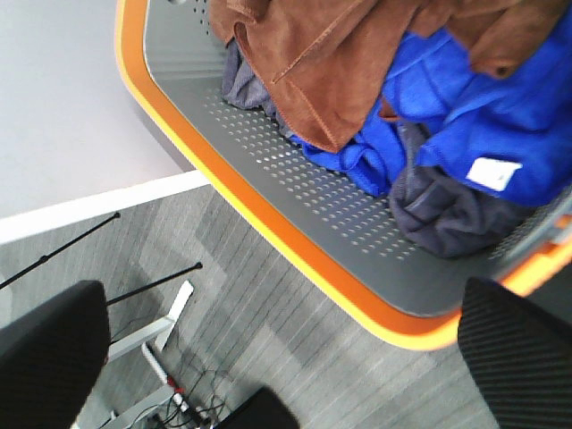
[request] Should the grey cloth seen at (447, 215) be moved right or left so that it lands in the horizontal middle of the photo?
[reply] left
[request] Taking the perforated basket seen at (295, 191) as the fixed target, in which direction, right or left, must the grey cloth seen at (447, 215) travel within the frame?
[reply] left
[request] what move in the camera's directions, left/right, up/down and forward/back, gets the brown towel seen at (331, 63) to where the perforated basket seen at (295, 191) is? (in cm)
[reply] left: 2.9; down: 10.4; forward: 1.2
[request] Toward the grey cloth seen at (447, 215) in the image: is the brown towel seen at (331, 63) moved up or down?
[reply] down
[request] Moving the gripper 10 cm ahead, are its fingertips carried past the grey cloth seen at (447, 215)? Write 1 for yes and 0 for no.
[reply] 0
